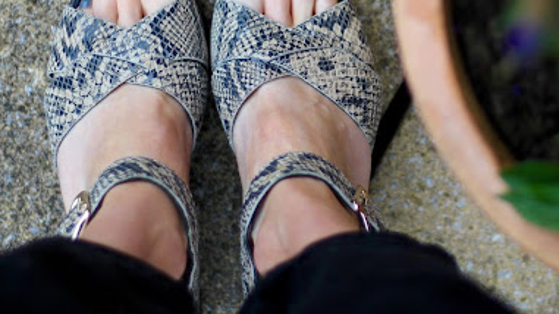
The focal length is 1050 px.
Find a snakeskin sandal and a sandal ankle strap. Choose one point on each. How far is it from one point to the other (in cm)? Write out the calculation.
Snakeskin sandal: pixel (128, 63), depth ≈ 65.3 cm
Sandal ankle strap: pixel (129, 175), depth ≈ 59.8 cm
Gap in the image plane ≈ 6.5 cm
Depth gap = 65.3 - 59.8 = 5.5 cm
Total distance = √(gap in the image plane² + depth gap²) = √(6.5² + 5.5²) = 8.5 cm
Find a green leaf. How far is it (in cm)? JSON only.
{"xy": [550, 195], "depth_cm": 41.7}
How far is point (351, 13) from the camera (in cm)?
64.5
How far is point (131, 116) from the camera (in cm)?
64.2
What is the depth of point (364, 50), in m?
0.642
